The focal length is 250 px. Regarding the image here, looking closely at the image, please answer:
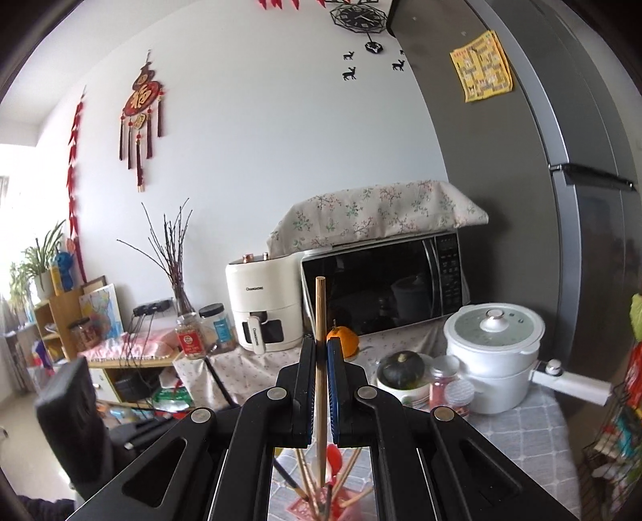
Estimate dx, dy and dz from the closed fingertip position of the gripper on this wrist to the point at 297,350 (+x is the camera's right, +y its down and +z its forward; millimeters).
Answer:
(-81, 174, 610)

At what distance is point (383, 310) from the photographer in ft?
2.171

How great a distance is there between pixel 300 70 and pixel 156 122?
728 mm

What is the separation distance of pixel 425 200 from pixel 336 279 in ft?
1.025

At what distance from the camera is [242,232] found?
0.925 meters

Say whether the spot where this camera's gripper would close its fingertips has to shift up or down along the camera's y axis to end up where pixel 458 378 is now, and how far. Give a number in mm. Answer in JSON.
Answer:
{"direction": "down", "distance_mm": 147}

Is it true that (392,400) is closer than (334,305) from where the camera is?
Yes

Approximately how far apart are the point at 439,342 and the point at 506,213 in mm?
455

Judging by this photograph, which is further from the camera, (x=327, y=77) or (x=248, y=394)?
(x=327, y=77)

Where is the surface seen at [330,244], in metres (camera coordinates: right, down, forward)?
(0.016, -0.090, 0.586)

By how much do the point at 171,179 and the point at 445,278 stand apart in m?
1.133

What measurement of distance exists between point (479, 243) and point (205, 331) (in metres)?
1.010

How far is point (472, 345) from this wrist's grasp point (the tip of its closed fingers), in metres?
0.384

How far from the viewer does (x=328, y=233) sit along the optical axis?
582 mm

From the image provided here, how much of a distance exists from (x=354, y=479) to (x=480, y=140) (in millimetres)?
936

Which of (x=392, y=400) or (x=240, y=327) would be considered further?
(x=240, y=327)

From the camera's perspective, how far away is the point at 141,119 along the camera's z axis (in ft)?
2.600

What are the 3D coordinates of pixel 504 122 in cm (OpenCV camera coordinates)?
(48.8, -43.1, 42.2)

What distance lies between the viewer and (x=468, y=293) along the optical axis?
691mm

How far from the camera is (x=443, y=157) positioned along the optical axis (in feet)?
2.784

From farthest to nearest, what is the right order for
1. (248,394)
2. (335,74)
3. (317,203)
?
(335,74), (248,394), (317,203)

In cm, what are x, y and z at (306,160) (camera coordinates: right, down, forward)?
(-6.3, -47.1, 87.0)

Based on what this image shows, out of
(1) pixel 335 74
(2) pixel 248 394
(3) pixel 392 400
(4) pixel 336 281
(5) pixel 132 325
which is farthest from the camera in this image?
(5) pixel 132 325

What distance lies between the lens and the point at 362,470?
35.6 centimetres

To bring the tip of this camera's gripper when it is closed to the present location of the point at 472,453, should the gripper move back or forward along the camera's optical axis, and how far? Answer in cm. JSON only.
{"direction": "back", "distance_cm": 7.9}

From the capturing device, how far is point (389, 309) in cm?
66.1

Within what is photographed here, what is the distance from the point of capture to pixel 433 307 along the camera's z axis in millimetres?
655
